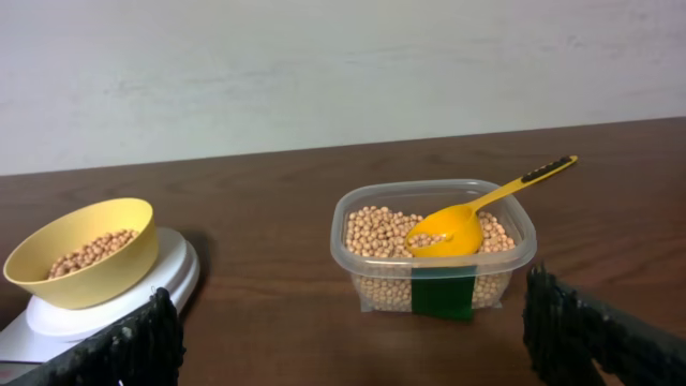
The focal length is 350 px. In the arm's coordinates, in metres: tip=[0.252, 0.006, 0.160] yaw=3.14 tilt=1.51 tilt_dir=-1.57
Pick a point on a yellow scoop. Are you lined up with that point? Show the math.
Yellow scoop: at (453, 221)
Going straight down, the gripper lands: below the picture
Offset right in the picture: about 0.090 m
Offset up in the picture: about 0.191 m
Picture right, in the arm's axes = (cos(yaw), sin(yaw)) = (cos(3.14), sin(3.14)) = (-1.000, 0.002)
Picture up, in the arm's axes = (-sin(yaw), cos(yaw)) = (-0.002, -1.000)
Move = offset right * picture right + offset up * picture up = 0.090 * (-1.000, 0.002) + 0.191 * (-0.002, -1.000) = (-0.090, -0.191) m
Target = tip + move = (0.252, 0.006) + (-0.090, -0.191) = (0.162, -0.185) m
Distance to move = sqrt((-0.090)^2 + (-0.191)^2) = 0.211 m
Lined up (within 0.02 m)? 0.211 >= 0.02, so no
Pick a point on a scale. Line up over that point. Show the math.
Scale: at (48, 328)
Going straight down, the gripper lands: below the picture
Offset right in the picture: about -0.260 m
Offset up in the picture: about 0.132 m
Picture right, in the arm's axes = (cos(yaw), sin(yaw)) = (cos(3.14), sin(3.14)) = (-1.000, 0.002)
Picture up, in the arm's axes = (-sin(yaw), cos(yaw)) = (-0.002, -1.000)
Move = offset right * picture right + offset up * picture up = -0.260 * (-1.000, 0.002) + 0.132 * (-0.002, -1.000) = (0.260, -0.133) m
Target = tip + move = (0.252, 0.006) + (0.260, -0.133) = (0.512, -0.127) m
Distance to move = sqrt(0.260^2 + (-0.133)^2) = 0.292 m
Lined up before moving (within 0.02 m)? 0.292 >= 0.02, so no
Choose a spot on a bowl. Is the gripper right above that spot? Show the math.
Bowl: at (87, 287)
Going straight down, the gripper lands: below the picture
Offset right in the picture: about -0.216 m
Offset up in the picture: about 0.140 m
Picture right, in the arm's axes = (cos(yaw), sin(yaw)) = (cos(3.14), sin(3.14)) = (-1.000, 0.002)
Picture up, in the arm's axes = (-sin(yaw), cos(yaw)) = (-0.002, -1.000)
Move = offset right * picture right + offset up * picture up = -0.216 * (-1.000, 0.002) + 0.140 * (-0.002, -1.000) = (0.216, -0.140) m
Target = tip + move = (0.252, 0.006) + (0.216, -0.140) = (0.468, -0.134) m
Distance to move = sqrt(0.216^2 + (-0.140)^2) = 0.257 m
Lined up (within 0.02 m)? 0.257 >= 0.02, so no
